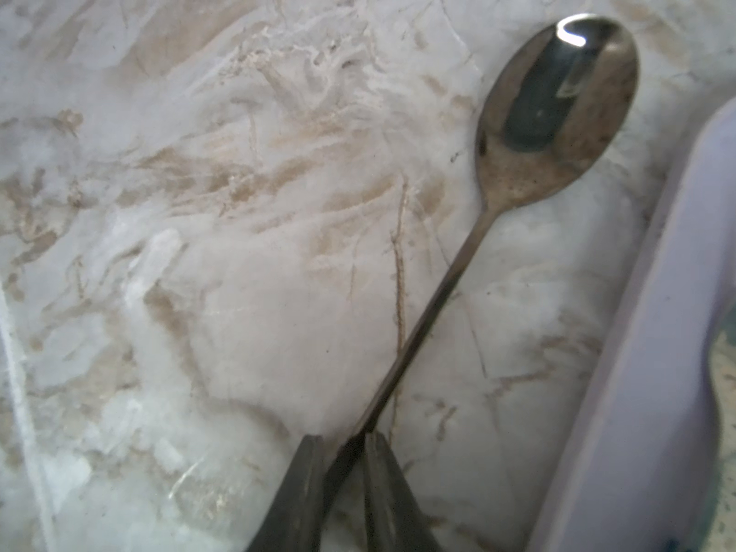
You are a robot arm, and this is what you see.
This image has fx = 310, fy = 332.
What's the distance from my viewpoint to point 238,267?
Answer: 107 millimetres
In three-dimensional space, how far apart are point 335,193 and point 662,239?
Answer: 100 millimetres
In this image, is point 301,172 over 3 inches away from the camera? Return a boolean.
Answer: true
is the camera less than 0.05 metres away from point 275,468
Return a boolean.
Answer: false
